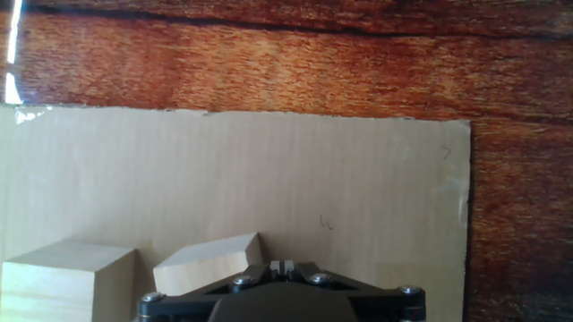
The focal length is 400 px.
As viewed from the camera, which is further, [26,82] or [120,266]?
[26,82]

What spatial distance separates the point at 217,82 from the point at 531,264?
27.2cm

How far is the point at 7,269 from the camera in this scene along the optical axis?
25.0 centimetres

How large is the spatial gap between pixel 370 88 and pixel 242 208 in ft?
0.439

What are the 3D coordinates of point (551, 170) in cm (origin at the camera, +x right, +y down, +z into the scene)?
(19.3, 1.0, 30.0)

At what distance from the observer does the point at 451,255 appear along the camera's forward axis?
29.9cm

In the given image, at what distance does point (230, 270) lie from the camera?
0.747ft

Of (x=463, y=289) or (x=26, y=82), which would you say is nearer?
(x=463, y=289)

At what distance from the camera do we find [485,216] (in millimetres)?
302

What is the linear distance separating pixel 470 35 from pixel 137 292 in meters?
0.317

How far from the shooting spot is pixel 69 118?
315 millimetres

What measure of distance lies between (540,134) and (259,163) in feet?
0.687

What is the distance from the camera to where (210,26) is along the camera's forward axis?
31.3 cm

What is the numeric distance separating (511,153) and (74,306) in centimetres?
31.5

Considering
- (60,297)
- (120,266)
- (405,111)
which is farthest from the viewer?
(405,111)

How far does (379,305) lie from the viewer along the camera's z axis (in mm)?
129

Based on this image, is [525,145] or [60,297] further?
[525,145]

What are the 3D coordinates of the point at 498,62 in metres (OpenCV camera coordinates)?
(0.155, -0.071, 0.301)

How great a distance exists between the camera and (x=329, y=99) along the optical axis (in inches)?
12.18

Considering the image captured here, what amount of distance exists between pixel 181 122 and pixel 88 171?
81mm

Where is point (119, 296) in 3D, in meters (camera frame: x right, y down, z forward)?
(-0.119, 0.098, 0.286)

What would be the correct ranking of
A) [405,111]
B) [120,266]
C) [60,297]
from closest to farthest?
[60,297], [120,266], [405,111]

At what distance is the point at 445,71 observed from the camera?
304 millimetres
